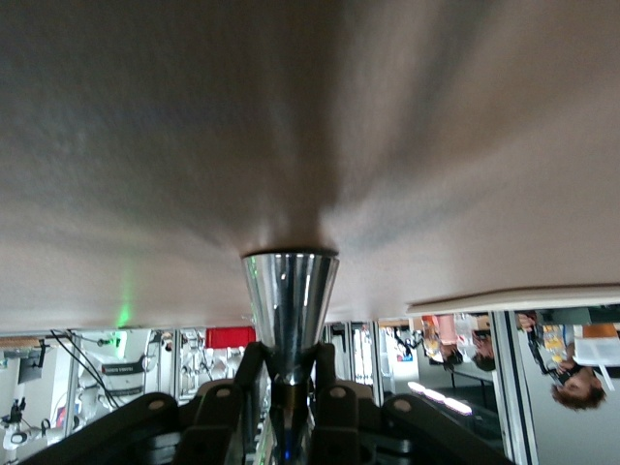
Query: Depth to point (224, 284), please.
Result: 229 mm
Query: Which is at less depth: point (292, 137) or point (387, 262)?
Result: point (292, 137)
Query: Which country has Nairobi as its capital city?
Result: Nairobi is the capital city of Kenya.
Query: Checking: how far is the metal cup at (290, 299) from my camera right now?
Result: 138 mm
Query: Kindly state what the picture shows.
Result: The picture shows a black robotic gripper holding a shiny, tapered metal cup against a plain surface, with an upside-down view of a busy workspace behind it.
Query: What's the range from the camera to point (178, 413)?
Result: 113 mm
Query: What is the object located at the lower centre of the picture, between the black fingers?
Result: A shiny metal cup.
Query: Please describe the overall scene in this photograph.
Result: The image appears upside down, with a plain, pale brownish surface filling the upper part and a shiny metal cup held against it by a black gripper. Along the lower part, a workspace is visible with robotic equipment on the left and people on the right. A green glow and a bright red object also appear toward the left side of the background.
